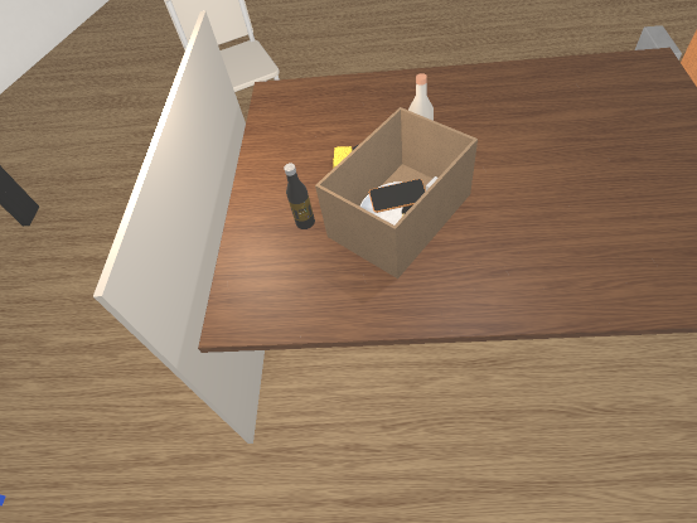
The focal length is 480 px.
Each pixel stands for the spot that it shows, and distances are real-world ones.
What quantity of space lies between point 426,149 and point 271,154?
1.826 feet

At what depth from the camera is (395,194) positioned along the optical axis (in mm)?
1361

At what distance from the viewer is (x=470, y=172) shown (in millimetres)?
1377

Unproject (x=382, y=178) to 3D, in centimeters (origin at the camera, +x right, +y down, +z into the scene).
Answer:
(10.8, -26.4, 151.7)

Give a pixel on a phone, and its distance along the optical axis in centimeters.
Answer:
(396, 195), 136.0 centimeters

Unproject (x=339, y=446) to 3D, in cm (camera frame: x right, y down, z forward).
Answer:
(-3.4, 74.8, 195.6)

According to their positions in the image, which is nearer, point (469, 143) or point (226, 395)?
point (469, 143)

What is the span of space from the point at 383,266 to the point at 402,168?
40.5 cm

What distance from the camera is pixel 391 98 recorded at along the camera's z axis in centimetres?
178.4

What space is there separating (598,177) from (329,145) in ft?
2.863

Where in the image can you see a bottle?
(299,199)

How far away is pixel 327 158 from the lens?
1638mm

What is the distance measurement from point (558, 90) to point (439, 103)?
1.417 ft

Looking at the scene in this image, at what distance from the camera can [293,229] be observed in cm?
147.1

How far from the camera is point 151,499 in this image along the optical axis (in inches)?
75.81

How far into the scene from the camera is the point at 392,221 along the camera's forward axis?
1.422 meters

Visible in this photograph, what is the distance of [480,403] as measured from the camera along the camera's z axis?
6.517 feet

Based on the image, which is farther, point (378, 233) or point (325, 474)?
point (325, 474)

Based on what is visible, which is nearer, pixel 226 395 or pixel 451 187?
pixel 451 187
